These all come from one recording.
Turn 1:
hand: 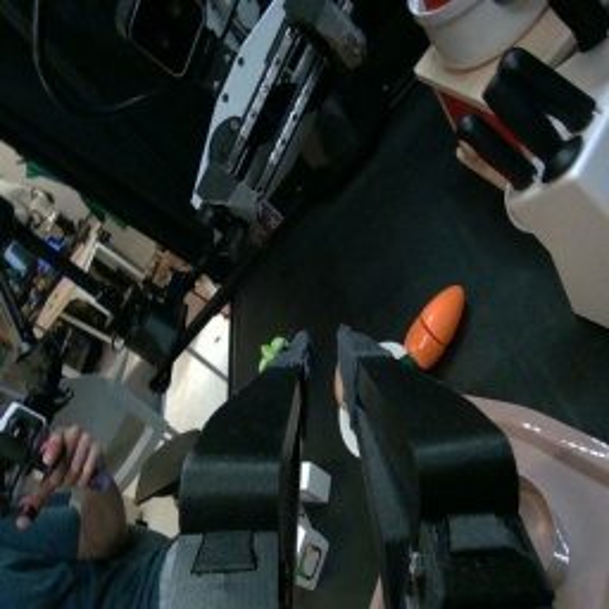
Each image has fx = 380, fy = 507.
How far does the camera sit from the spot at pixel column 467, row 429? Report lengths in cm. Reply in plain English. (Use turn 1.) Close to 7.7 cm.
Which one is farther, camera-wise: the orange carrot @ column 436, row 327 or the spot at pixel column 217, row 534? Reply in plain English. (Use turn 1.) The orange carrot @ column 436, row 327, it's more distant.
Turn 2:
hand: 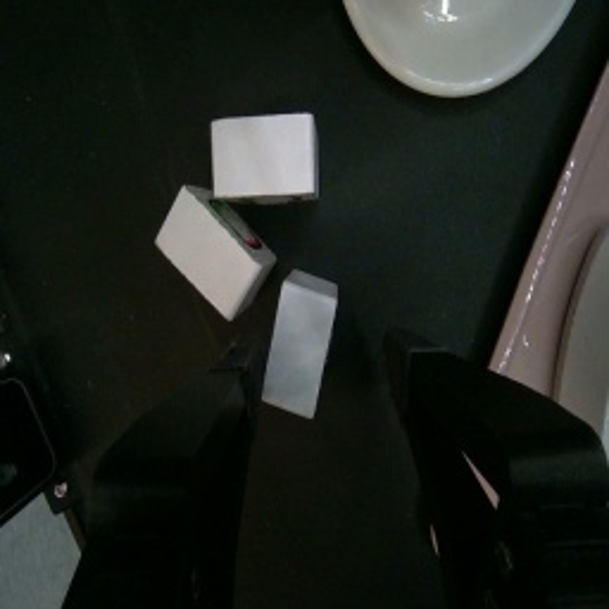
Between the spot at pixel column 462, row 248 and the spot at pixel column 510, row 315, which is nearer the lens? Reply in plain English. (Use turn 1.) The spot at pixel column 510, row 315, by the look of it.
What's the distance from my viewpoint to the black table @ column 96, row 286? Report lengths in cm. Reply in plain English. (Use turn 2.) 19.3 cm or so.
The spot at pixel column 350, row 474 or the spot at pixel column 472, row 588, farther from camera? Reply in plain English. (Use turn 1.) It would be the spot at pixel column 350, row 474.
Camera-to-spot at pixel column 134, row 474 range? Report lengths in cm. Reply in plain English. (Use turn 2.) It's 7.2 cm away.
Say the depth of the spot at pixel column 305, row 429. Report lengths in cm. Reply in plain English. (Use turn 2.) Its depth is about 19.1 cm.
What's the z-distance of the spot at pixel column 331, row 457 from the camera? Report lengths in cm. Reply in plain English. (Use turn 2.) Looks like 19.1 cm.
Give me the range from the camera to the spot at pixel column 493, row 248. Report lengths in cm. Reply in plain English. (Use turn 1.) It's about 39.1 cm away.
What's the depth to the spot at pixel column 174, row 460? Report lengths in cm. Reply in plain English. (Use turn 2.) That's 7.4 cm.
